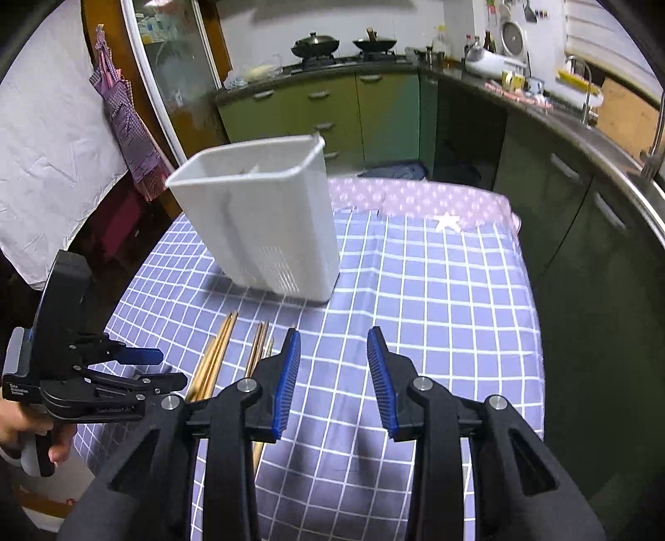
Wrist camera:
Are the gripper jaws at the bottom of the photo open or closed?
Open
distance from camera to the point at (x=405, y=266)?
29.0 cm
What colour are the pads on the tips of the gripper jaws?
The pads are blue.
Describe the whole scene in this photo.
A table with a checked cloth stands in a kitchen, holding a white plastic container and some thin wooden sticks that look like chopsticks. Black gripper jaws with blue pads reach in from the bottom, and a hand holding another black gripper is at the left. Behind the table are green cabinets, a dark worktop and a stove with pans on it.
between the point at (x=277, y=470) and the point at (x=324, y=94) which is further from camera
The point at (x=324, y=94)
